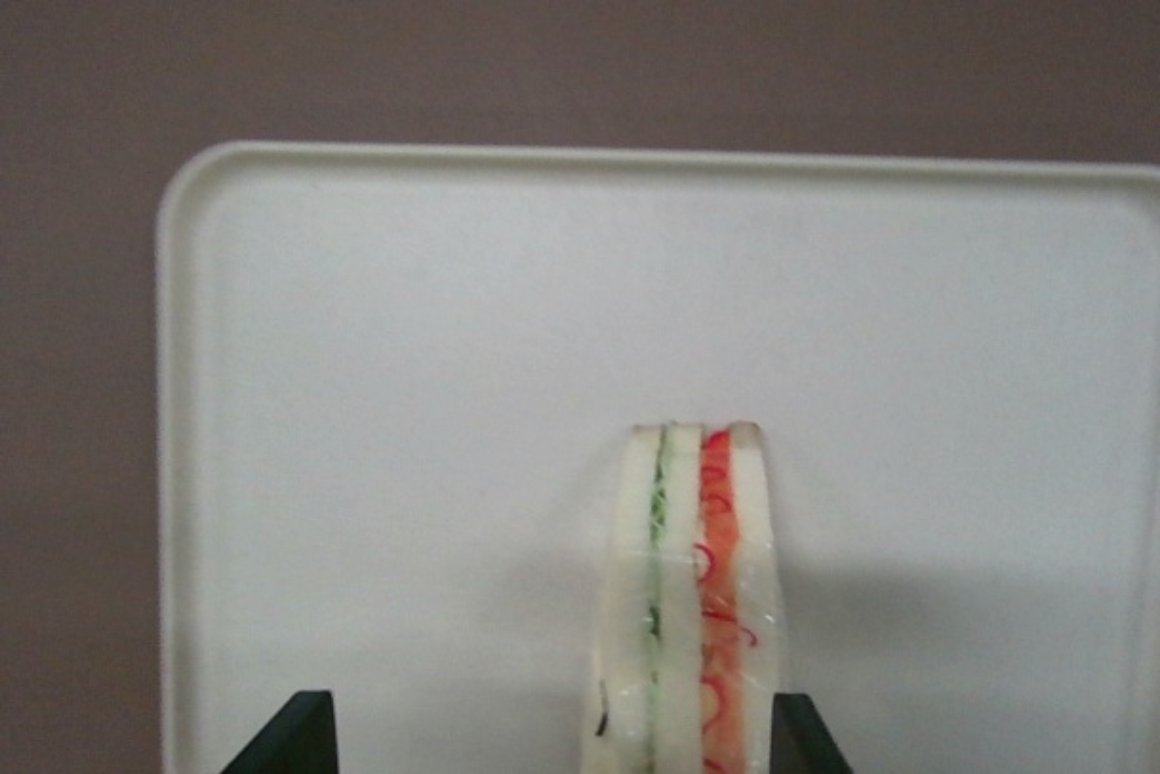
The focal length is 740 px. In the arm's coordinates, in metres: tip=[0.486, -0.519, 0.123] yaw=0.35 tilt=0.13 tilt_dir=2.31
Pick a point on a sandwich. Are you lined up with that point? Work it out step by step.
Sandwich: at (684, 649)
Going straight down, the gripper lands at: (595, 590)
Error right in the picture ≈ 0.029 m
Error up in the picture ≈ -0.001 m
Picture right, in the arm's axes = (cos(yaw), sin(yaw)) = (cos(0.35), sin(0.35)) = (0.939, 0.343)
Picture up, in the arm's axes = (-sin(yaw), cos(yaw)) = (-0.343, 0.939)
Move = error right × picture right + error up × picture up = 0.029 × (0.939, 0.343) + (-0.001) × (-0.343, 0.939) = (0.028, 0.009) m
New position = tip + move = (0.486, -0.519) + (0.028, 0.009) = (0.514, -0.510) m
Distance to move = √(0.028² + 0.009²) = 0.029 m
Lined up (within 0.02 m)? 0.029 ≥ 0.02, so no
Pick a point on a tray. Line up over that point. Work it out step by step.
Tray: at (381, 382)
Going straight down, the gripper lands at: (595, 590)
Error right in the picture ≈ -0.080 m
Error up in the picture ≈ 0.079 m
Picture right, in the arm's axes = (cos(yaw), sin(yaw)) = (cos(0.35), sin(0.35)) = (0.939, 0.343)
Picture up, in the arm's axes = (-sin(yaw), cos(yaw)) = (-0.343, 0.939)
Move = error right × picture right + error up × picture up = -0.080 × (0.939, 0.343) + 0.079 × (-0.343, 0.939) = (-0.102, 0.047) m
New position = tip + move = (0.486, -0.519) + (-0.102, 0.047) = (0.384, -0.472) m
Distance to move = √((-0.102)² + 0.047²) = 0.112 m
Lined up already (within 0.02 m)? 0.112 ≥ 0.02, so no
